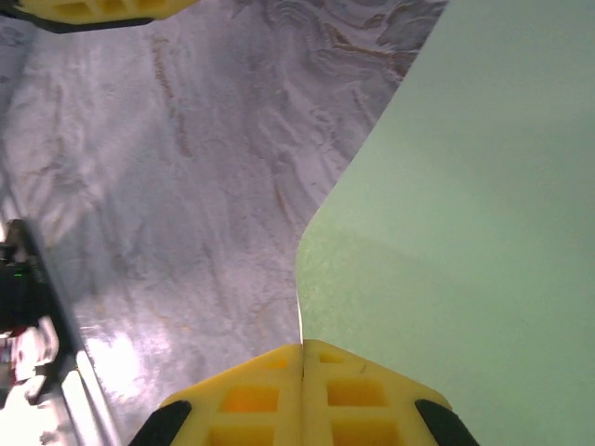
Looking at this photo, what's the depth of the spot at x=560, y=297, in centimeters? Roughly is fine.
10 cm
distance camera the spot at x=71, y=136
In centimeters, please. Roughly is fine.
35 cm
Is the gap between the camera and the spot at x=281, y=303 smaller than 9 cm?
no
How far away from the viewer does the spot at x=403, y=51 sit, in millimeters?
149 mm
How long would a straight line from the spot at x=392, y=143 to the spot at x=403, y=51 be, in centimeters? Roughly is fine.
4 cm
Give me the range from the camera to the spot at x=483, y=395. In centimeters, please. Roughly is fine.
11 cm
